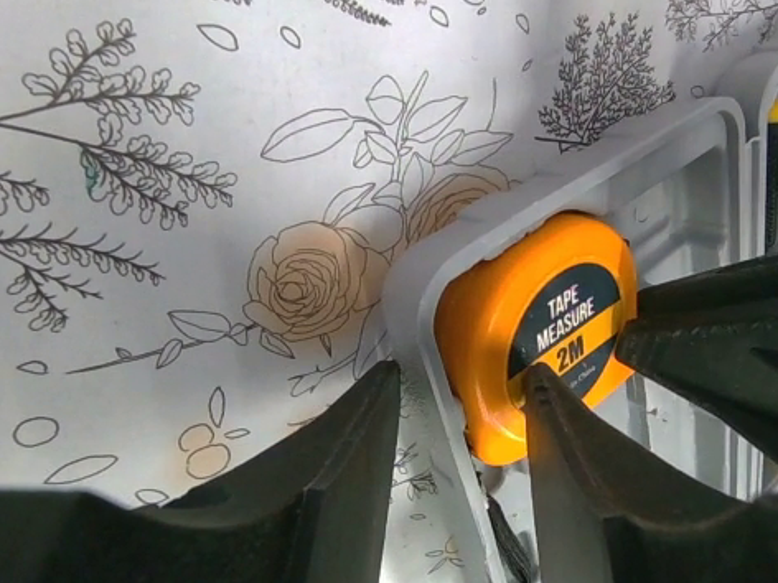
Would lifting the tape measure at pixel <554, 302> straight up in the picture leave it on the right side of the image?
yes
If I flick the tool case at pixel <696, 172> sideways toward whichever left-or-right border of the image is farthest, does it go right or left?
left
